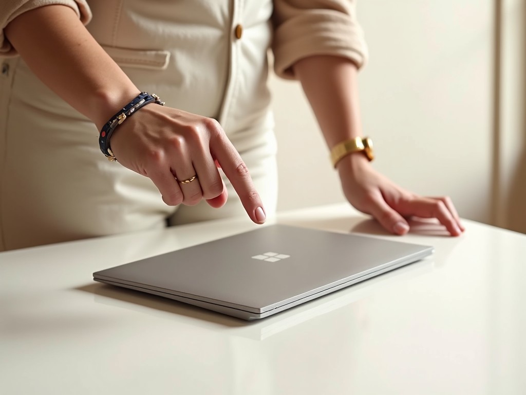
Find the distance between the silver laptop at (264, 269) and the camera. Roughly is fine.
0.88 m.

